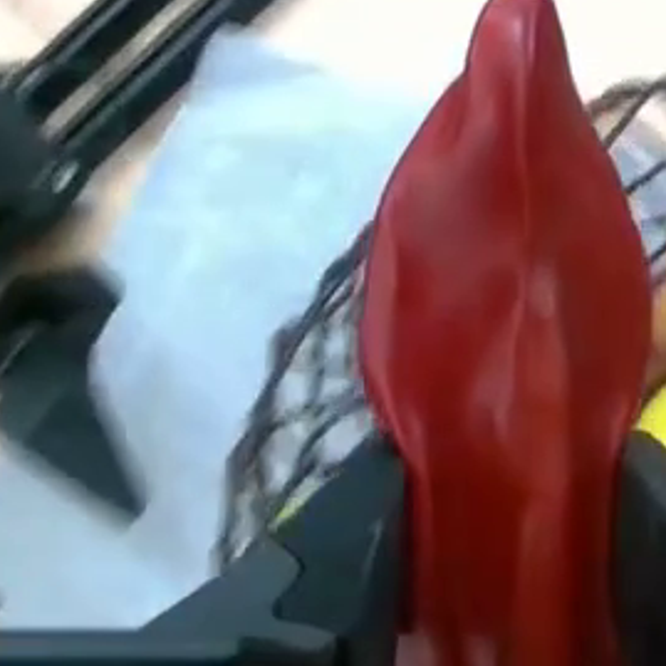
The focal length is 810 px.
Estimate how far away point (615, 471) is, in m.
0.095
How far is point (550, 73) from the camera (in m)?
0.095
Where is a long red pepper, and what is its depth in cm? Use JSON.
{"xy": [503, 305], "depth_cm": 9.4}
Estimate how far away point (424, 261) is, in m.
0.097
